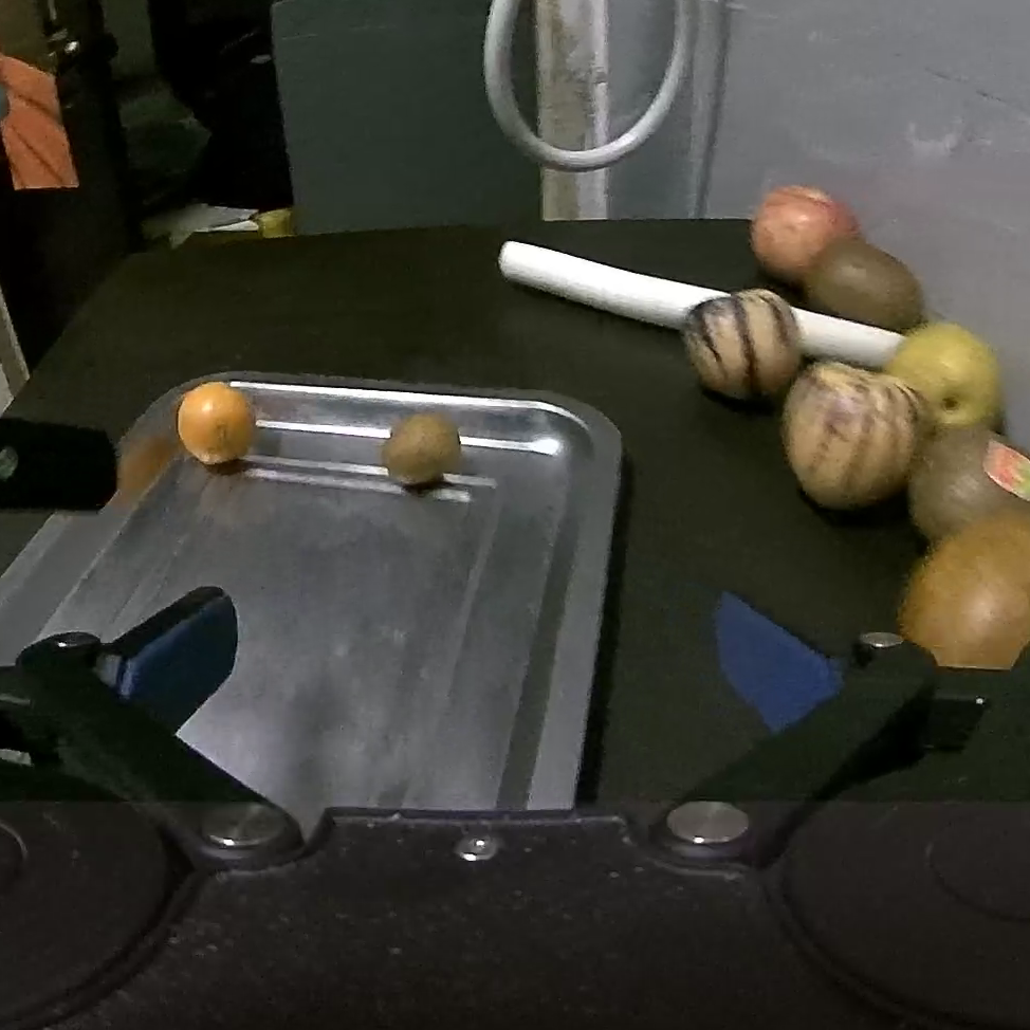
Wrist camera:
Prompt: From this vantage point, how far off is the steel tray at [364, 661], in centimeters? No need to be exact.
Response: 24 cm

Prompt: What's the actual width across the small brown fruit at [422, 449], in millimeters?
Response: 29 mm

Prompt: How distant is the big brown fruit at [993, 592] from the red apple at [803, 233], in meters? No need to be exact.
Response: 0.27 m

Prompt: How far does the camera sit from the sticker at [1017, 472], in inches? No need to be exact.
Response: 9 in

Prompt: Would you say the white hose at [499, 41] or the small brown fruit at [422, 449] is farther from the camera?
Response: The white hose

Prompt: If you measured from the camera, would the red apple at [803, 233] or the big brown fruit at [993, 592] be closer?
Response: The big brown fruit

